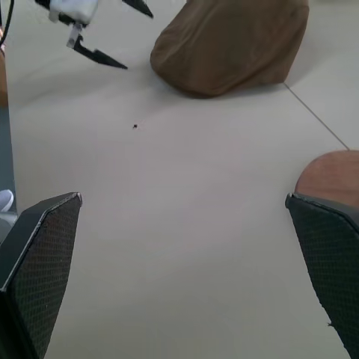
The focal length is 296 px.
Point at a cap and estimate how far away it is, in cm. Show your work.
Position in the image: (231, 42)
Opposite edges: (153, 48), (298, 48)
Apparent size = 298 - 153 = 145 px
Actual size: about 20.4 cm
Distance = focal length * actual size / apparent size = 296 * 20.4 / 145 = 41.6 cm
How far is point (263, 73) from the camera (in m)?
0.405
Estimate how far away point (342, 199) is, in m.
0.285
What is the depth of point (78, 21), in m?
0.363
